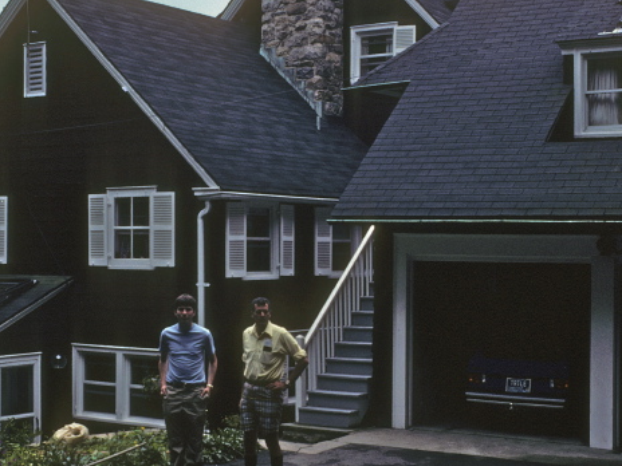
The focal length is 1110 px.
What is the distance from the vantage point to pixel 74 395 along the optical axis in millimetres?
21922

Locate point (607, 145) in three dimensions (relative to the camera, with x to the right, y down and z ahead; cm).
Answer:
(432, -128, 1635)

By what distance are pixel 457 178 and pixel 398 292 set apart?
2054 millimetres

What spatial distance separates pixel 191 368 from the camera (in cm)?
1202

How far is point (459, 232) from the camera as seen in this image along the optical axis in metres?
16.3

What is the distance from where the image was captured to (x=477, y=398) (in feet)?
55.3

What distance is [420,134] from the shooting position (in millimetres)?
17630

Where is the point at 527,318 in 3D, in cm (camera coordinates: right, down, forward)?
(335, 132, 1731)

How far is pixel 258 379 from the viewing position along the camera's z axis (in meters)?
12.1

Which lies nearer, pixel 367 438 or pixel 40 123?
pixel 367 438

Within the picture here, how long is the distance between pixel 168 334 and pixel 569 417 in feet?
25.6

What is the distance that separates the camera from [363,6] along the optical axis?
25545 mm

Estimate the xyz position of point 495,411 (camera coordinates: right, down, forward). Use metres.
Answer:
(2.98, 2.89, 18.04)

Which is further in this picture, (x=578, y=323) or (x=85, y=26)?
(x=85, y=26)

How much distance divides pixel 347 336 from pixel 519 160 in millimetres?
4436

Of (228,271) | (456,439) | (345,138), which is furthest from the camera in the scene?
(345,138)

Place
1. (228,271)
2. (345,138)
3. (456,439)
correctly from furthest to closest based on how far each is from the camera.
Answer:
(345,138) → (228,271) → (456,439)

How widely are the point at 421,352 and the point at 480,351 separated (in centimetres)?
92

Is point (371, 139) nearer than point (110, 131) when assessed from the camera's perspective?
No

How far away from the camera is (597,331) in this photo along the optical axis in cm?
1567

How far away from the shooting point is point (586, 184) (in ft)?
50.9

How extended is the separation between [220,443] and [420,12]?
1290 centimetres

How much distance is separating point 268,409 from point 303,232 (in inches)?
426
